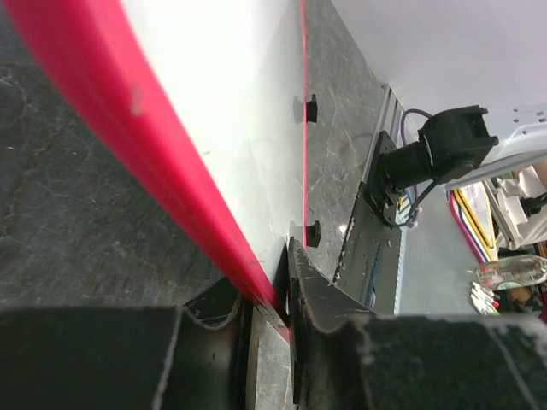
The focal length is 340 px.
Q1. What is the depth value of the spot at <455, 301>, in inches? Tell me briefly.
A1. The z-distance from the camera to the spot at <455, 301> is 24.3 inches.

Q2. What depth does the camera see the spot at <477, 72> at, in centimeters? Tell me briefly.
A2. Seen from the camera, the spot at <477, 72> lies at a depth of 68.7 centimeters.

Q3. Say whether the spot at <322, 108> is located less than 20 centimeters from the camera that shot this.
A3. no

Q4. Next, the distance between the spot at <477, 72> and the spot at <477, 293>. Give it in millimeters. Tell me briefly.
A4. A string stretched from the spot at <477, 72> to the spot at <477, 293> would measure 467 millimeters.

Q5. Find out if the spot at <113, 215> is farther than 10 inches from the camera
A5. no

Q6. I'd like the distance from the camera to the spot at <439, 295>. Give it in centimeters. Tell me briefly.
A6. The z-distance from the camera to the spot at <439, 295> is 56.3 centimeters.

